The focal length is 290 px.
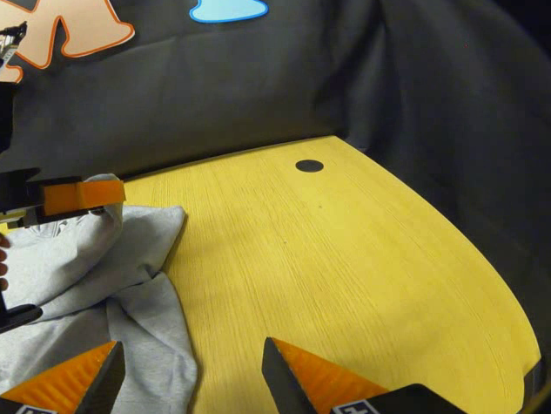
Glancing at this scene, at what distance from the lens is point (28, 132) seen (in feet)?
1.289

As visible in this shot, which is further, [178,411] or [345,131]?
[345,131]

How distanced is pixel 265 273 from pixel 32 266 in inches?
13.18

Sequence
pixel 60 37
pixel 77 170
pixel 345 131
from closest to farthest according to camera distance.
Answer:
pixel 60 37, pixel 77 170, pixel 345 131

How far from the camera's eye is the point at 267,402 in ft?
0.603

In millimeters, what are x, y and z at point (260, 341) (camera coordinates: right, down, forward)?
(-7, 143, 239)

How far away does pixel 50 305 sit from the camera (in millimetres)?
229

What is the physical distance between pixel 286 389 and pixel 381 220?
337 millimetres

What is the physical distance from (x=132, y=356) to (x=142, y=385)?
0.036 metres

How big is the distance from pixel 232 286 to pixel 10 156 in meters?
0.572

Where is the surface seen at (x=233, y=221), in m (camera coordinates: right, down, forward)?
(-0.060, 0.024, 0.400)

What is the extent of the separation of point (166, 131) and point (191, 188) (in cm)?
16.0

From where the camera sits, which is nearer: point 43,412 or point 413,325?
point 43,412

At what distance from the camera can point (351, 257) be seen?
334 mm

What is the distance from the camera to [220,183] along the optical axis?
501 millimetres

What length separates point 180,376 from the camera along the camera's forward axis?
0.190 meters

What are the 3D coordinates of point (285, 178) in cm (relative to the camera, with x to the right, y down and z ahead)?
(1.9, -5.8, 50.6)

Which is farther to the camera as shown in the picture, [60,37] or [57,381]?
[60,37]

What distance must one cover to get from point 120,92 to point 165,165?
0.673 feet

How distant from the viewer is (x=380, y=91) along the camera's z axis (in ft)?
2.356

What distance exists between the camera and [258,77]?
545mm

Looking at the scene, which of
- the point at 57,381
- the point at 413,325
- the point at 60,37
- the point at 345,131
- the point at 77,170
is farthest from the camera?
the point at 345,131

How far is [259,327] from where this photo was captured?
25.3 cm
